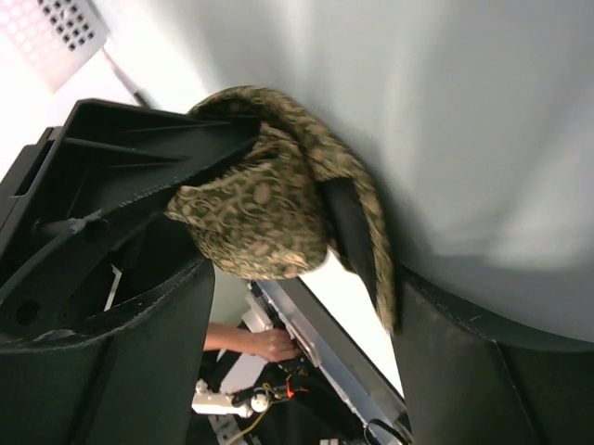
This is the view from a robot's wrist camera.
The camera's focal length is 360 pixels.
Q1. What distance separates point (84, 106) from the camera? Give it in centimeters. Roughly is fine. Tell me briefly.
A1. It's about 16cm away.

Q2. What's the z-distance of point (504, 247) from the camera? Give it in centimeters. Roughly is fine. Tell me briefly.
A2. It's 9cm away.

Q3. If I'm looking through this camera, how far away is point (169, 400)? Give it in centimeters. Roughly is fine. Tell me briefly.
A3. Around 10cm.

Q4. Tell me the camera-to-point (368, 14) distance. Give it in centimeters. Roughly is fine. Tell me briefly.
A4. Around 8cm.

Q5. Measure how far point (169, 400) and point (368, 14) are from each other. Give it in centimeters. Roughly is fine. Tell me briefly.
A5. Somewhere around 11cm.

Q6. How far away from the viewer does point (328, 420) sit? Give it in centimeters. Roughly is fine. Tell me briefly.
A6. About 96cm.

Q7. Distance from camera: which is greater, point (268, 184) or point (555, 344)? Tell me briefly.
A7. Point (268, 184) is deeper.

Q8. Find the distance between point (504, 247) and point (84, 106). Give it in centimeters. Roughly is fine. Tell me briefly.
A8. That's roughly 17cm.

